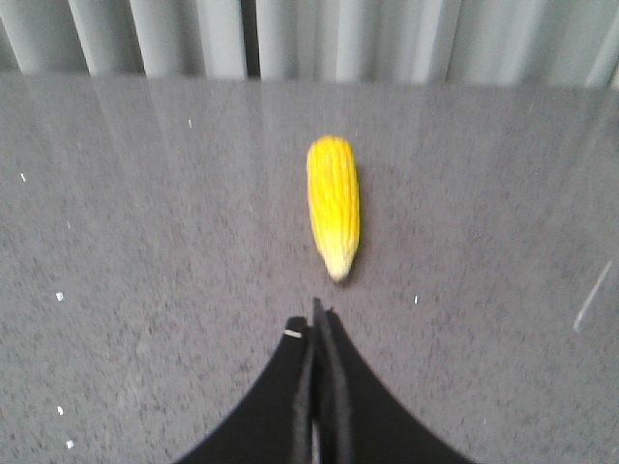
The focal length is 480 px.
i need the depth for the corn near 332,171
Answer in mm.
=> 460mm
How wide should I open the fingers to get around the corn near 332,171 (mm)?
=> 45mm
